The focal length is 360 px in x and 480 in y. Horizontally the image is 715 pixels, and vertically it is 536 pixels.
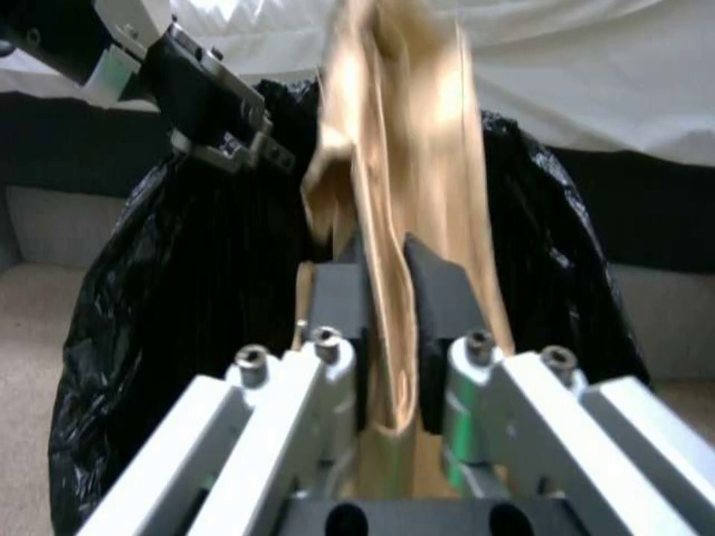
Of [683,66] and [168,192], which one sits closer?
[168,192]

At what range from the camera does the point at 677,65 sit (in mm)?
453

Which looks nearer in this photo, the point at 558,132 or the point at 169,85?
the point at 169,85

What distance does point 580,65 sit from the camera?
456mm

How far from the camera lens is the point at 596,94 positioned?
46.5cm

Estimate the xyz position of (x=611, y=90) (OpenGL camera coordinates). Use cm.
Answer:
(33.1, 17.7, -46.4)

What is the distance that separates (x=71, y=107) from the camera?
23.21 inches

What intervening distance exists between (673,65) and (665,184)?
12.7 cm

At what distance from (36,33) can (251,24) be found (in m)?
0.36

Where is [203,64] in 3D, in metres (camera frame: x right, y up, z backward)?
(-0.073, 0.074, -0.170)

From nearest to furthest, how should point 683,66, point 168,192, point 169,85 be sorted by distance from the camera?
point 169,85
point 168,192
point 683,66

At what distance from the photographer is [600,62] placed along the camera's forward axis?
1.491 ft

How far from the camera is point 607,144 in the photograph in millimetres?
488

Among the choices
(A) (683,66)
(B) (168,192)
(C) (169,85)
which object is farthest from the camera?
(A) (683,66)

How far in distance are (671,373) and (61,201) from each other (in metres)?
1.18

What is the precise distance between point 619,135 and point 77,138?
2.760 ft

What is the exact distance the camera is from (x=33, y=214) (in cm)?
74.4

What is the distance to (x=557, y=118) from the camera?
0.48 m

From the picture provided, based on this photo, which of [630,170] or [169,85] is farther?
[630,170]

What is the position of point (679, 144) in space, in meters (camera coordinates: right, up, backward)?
(0.429, 0.127, -0.476)

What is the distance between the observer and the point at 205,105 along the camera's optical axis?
0.17 m

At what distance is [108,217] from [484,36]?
2.404 ft

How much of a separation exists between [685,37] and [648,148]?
4.02 inches
